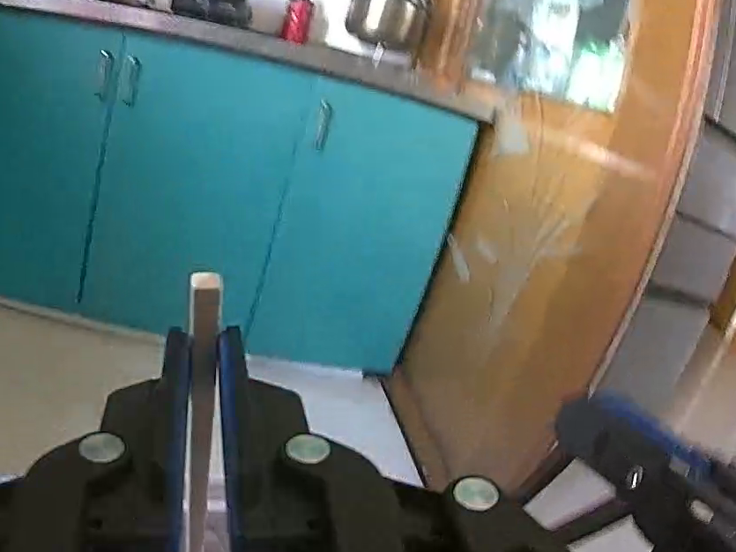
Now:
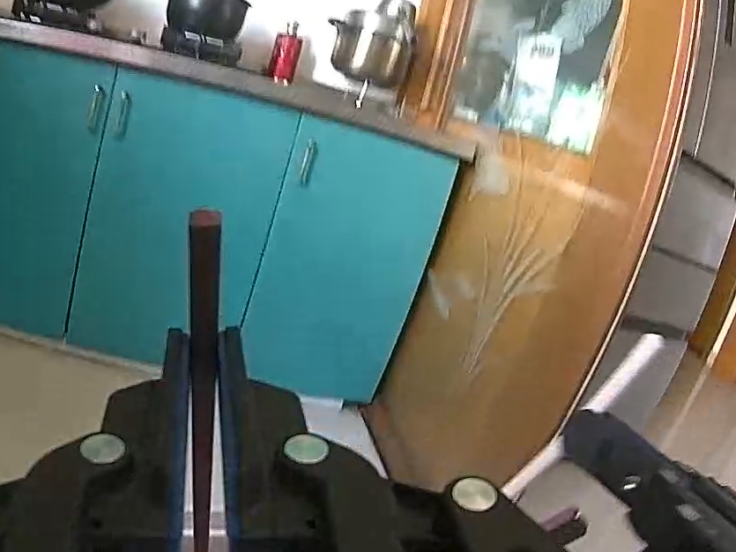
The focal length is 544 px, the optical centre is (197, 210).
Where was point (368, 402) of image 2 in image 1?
[389, 373]
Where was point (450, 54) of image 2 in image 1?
[466, 15]
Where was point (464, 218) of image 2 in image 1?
[485, 180]
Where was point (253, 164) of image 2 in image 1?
[266, 128]
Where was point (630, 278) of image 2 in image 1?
[655, 242]
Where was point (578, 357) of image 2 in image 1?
[604, 324]
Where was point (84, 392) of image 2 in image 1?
[97, 367]
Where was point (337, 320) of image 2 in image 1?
[355, 287]
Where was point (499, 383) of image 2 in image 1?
[522, 350]
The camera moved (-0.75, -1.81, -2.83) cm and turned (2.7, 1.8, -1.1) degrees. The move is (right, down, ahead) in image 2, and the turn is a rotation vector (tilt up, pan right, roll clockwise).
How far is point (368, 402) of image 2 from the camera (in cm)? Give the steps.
In image 1: (389, 373)
Lens distortion: too large to triangulate
Estimated depth ≈ 141.5 cm
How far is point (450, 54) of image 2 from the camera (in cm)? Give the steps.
In image 1: (466, 15)
Lens distortion: too large to triangulate
Estimated depth ≈ 147.1 cm
